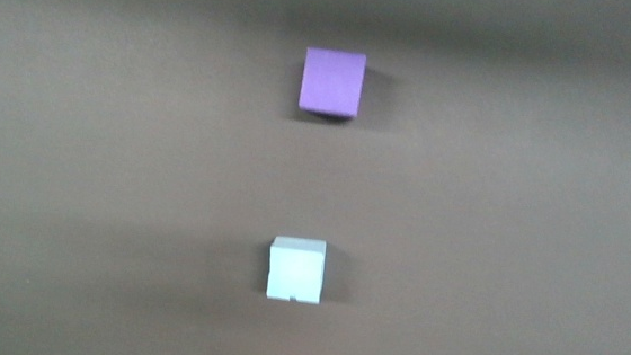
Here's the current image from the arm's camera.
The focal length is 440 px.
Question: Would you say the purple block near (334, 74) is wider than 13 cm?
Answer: no

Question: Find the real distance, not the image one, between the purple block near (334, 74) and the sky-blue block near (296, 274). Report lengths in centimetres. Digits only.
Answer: 21

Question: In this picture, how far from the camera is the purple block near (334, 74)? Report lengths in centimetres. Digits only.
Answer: 44

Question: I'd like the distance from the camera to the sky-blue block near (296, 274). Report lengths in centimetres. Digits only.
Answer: 49

